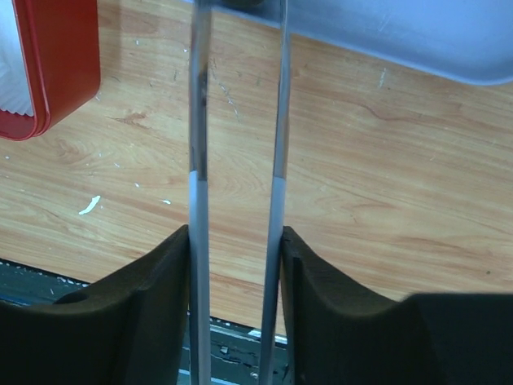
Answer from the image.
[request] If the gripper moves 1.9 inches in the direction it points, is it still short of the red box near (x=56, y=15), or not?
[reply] Yes.
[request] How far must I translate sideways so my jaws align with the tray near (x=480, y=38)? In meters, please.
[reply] 0.12 meters right, more or less.
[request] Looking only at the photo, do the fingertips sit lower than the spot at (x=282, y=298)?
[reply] No.
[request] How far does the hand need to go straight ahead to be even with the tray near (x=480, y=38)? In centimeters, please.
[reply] That'd be 9 centimeters.
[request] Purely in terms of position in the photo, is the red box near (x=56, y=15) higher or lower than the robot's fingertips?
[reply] The red box near (x=56, y=15) is higher in the photo.
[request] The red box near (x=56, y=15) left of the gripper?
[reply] Yes.
